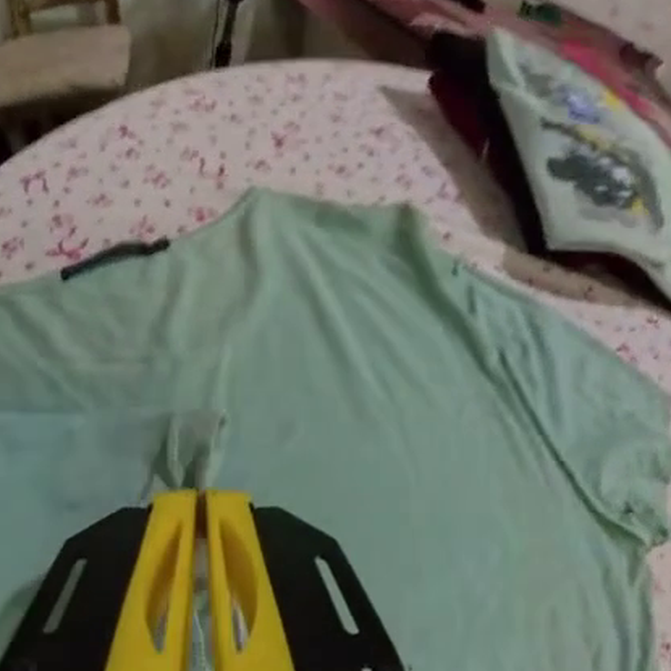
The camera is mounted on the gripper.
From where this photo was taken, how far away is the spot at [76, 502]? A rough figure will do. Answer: 21 cm.
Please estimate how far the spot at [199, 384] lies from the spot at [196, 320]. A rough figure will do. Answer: 5 cm.
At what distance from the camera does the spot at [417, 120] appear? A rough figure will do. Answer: 56 cm.
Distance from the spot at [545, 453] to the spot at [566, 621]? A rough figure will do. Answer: 12 cm.
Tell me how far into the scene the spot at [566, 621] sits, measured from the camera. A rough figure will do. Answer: 25 cm.
